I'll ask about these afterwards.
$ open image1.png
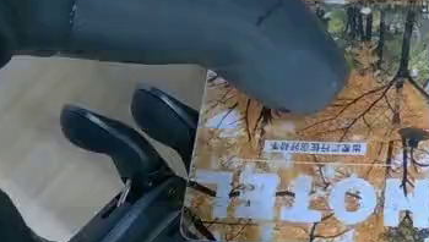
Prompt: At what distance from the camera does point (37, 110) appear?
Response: ~20 cm

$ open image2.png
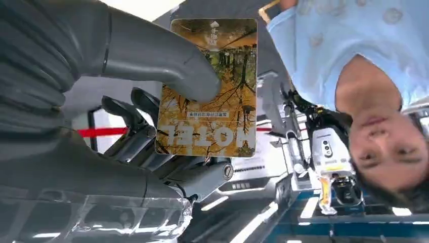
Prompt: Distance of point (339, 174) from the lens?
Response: ~165 cm

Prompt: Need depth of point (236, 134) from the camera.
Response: ~12 cm

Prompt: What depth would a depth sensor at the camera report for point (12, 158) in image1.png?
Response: ~21 cm

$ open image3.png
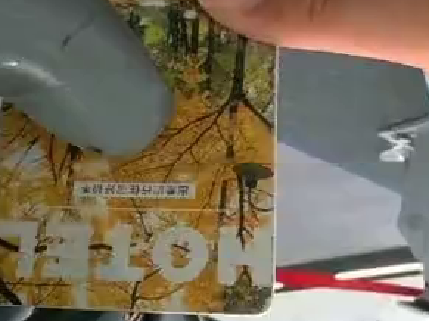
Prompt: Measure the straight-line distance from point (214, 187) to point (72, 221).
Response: ~3 cm

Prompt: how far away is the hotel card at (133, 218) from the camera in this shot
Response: ~12 cm

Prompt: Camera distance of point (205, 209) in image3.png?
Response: ~12 cm

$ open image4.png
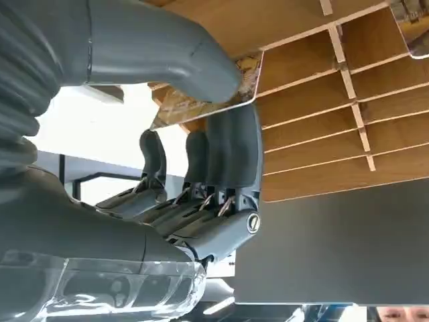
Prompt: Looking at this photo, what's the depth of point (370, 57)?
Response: ~13 cm

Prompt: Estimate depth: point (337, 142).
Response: ~20 cm

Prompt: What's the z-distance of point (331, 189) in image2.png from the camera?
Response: ~167 cm

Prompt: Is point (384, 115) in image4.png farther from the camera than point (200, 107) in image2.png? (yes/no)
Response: yes

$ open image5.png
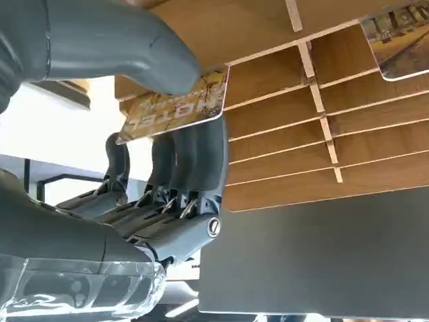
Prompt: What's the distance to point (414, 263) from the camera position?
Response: ~26 cm

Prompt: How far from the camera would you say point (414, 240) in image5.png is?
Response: ~27 cm

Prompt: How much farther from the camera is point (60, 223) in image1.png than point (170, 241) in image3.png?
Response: 8 cm

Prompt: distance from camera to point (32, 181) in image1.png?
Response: ~21 cm

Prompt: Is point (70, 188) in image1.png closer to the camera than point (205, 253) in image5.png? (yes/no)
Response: yes

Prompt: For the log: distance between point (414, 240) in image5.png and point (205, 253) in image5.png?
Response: ~21 cm

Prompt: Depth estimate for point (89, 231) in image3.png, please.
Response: ~12 cm

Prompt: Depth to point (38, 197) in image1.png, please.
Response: ~20 cm

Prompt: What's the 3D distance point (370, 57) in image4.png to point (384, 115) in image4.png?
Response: ~4 cm

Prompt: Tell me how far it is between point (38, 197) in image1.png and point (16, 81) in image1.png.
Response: ~4 cm

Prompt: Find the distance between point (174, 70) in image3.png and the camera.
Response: ~13 cm

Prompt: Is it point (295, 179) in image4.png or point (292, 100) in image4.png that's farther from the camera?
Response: point (295, 179) in image4.png

